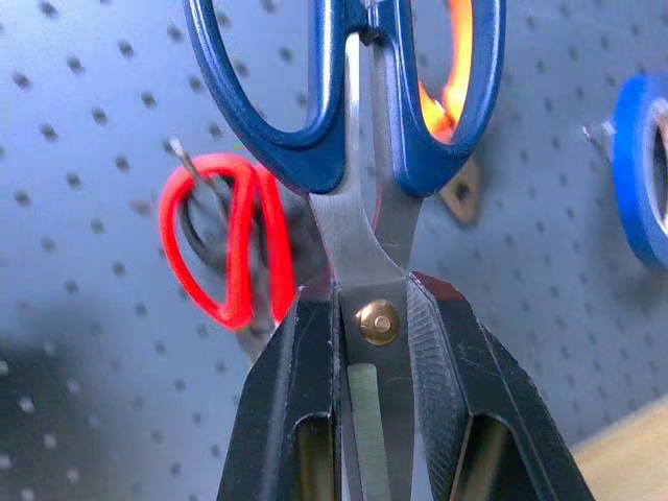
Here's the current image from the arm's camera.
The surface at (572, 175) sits 28.3 centimeters from the camera.
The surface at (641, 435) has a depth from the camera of 30.3 centimeters.
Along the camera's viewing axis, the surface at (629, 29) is 28.1 centimeters out.
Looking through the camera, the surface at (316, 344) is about 7.1 centimeters away.
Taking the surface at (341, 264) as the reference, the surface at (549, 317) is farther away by 21.1 centimeters.
